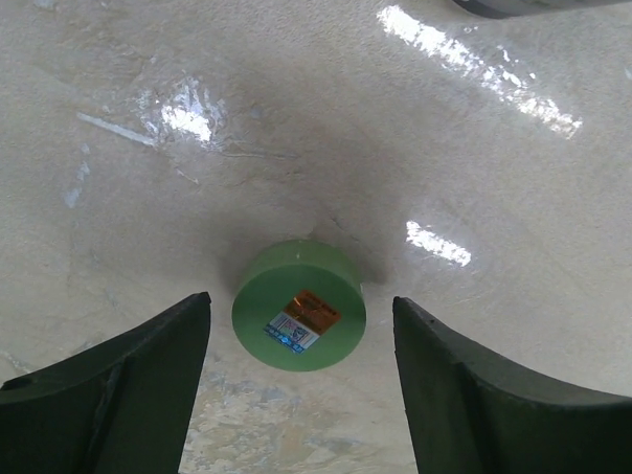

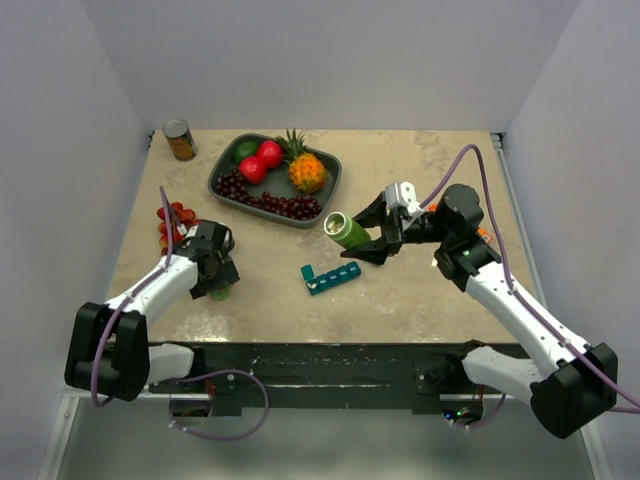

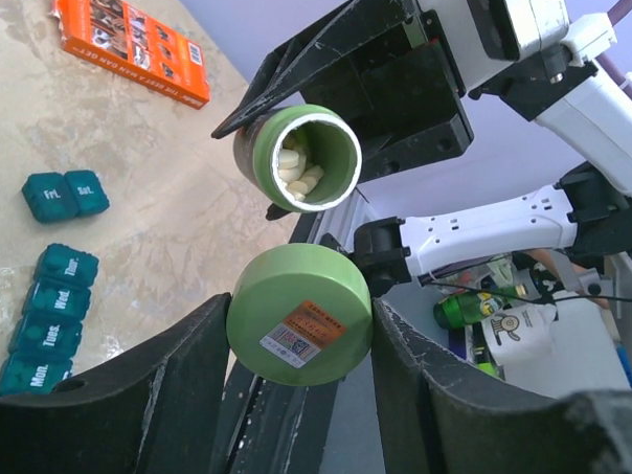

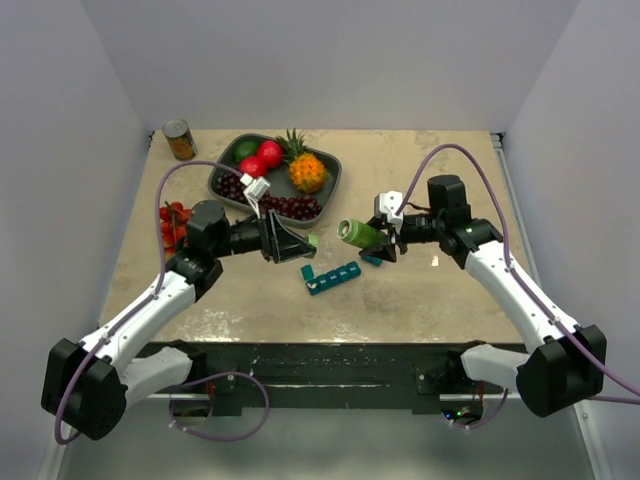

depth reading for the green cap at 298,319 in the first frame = 144mm
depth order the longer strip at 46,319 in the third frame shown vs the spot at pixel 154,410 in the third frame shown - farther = the longer strip at 46,319 in the third frame shown
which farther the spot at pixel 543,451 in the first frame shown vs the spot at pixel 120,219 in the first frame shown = the spot at pixel 120,219 in the first frame shown
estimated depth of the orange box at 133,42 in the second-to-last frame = 482mm
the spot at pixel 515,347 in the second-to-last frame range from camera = 826mm
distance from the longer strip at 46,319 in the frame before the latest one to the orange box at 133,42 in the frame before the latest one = 345mm
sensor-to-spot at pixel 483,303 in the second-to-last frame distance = 816mm
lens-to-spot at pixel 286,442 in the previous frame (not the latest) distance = 439mm
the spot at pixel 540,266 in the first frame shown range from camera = 158mm
